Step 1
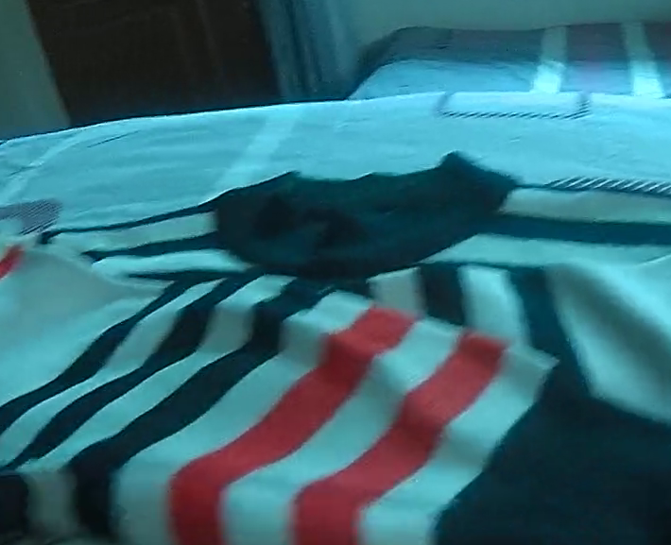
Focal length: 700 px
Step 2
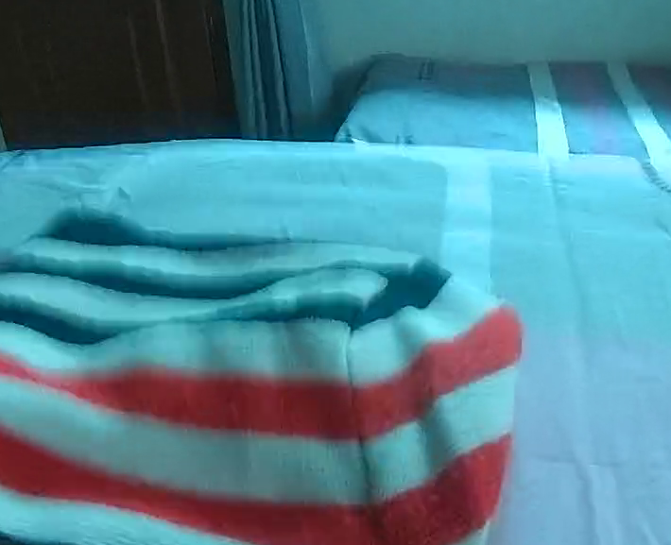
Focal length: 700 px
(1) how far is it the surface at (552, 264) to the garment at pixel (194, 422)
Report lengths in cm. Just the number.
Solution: 20.8
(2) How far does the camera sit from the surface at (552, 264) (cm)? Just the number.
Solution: 33.7
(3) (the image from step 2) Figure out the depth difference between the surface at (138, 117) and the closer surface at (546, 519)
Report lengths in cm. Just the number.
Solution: 181.4
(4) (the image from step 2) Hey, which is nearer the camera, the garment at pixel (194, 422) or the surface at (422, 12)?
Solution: garment at pixel (194, 422)
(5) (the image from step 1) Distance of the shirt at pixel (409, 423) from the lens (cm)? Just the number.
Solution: 21.8
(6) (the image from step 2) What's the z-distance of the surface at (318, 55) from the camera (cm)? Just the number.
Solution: 176.6
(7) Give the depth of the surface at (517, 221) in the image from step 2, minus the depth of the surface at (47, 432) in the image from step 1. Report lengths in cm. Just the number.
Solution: 13.2
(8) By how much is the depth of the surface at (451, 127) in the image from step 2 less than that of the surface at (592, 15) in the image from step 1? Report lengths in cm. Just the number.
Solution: 36.4
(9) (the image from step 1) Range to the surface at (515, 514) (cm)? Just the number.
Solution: 17.8
